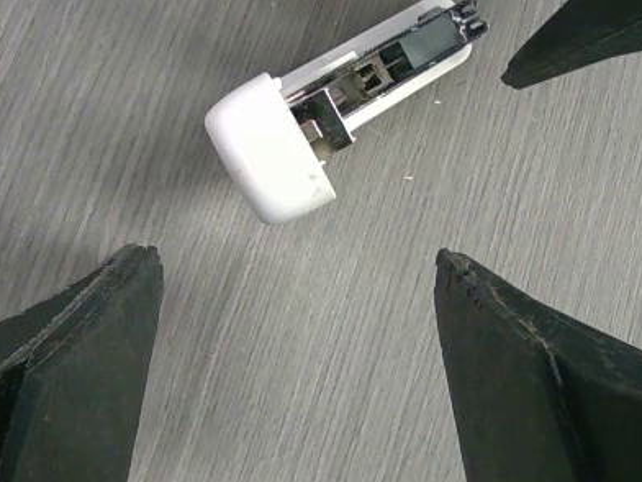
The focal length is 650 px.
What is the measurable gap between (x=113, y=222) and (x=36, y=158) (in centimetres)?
3.2

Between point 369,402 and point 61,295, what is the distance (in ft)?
0.533

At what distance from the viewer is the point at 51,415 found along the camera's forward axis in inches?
3.44

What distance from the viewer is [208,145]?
0.225 m

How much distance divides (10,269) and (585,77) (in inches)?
9.92

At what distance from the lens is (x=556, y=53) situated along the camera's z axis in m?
0.204

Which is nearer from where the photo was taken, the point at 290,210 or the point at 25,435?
the point at 25,435

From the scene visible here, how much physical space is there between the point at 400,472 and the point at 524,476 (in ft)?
0.562

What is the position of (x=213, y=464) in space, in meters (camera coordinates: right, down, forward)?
(-0.037, 0.077, 0.228)

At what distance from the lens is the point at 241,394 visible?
23.2 centimetres

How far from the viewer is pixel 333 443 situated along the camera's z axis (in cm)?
24.5

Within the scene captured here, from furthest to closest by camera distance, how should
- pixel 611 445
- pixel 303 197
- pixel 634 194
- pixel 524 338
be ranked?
pixel 634 194
pixel 303 197
pixel 524 338
pixel 611 445

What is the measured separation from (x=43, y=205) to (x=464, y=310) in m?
0.143

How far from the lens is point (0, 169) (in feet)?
0.655

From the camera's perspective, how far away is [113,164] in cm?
21.3

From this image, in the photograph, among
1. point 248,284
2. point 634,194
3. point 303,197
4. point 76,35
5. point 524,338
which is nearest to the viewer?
point 524,338

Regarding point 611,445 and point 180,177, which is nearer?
point 611,445

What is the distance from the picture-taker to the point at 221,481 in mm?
229

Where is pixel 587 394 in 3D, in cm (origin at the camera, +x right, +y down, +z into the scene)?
(3.0, 1.7, 7.4)

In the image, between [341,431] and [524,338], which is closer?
[524,338]

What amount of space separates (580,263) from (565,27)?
0.401 ft

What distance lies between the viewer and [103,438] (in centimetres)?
11.1

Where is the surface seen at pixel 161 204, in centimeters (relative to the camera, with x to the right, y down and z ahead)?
(-5.5, -1.3, 21.9)
